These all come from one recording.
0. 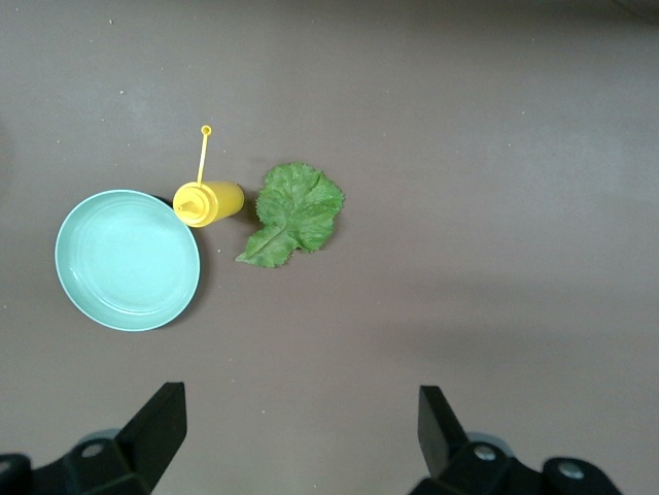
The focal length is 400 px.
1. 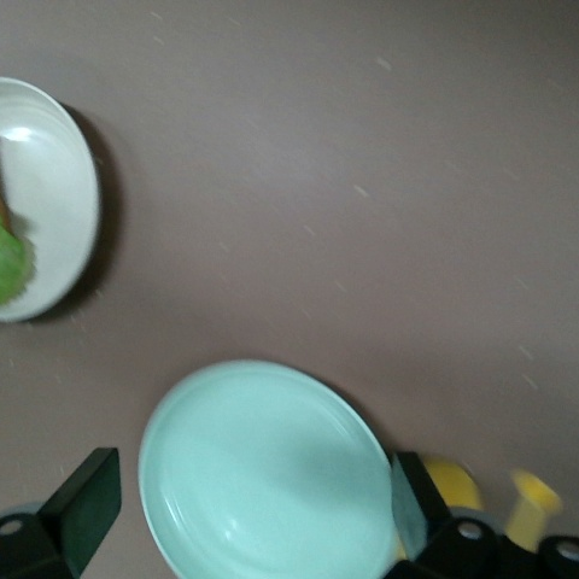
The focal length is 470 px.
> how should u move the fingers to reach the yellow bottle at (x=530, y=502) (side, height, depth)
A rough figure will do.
15cm to the right, 7cm down, 9cm forward
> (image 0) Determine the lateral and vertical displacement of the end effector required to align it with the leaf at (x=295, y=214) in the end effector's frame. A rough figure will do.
3cm to the left, 6cm up
